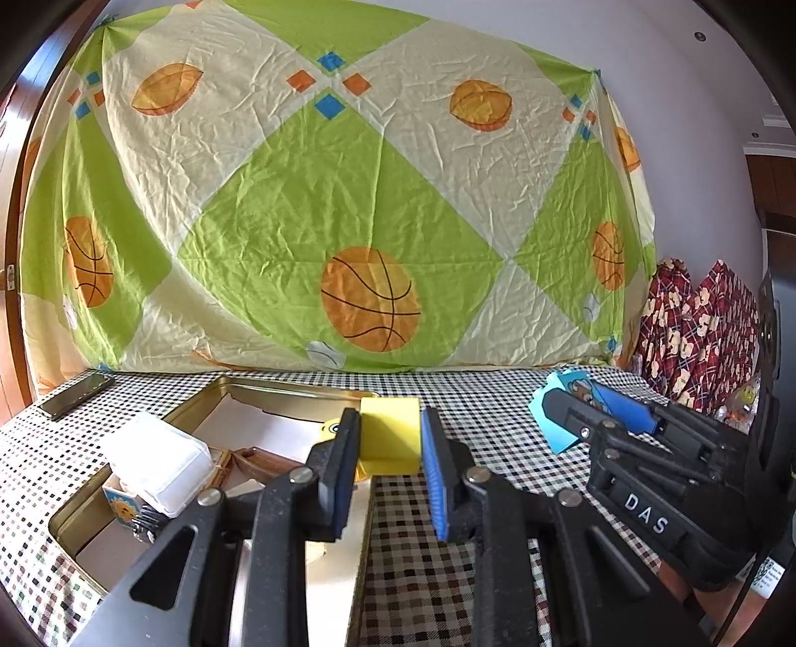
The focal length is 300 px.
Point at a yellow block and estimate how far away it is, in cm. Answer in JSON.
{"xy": [391, 421], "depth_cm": 11.9}
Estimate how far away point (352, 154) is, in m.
0.39
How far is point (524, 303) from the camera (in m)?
0.52
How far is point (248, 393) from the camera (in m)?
0.33
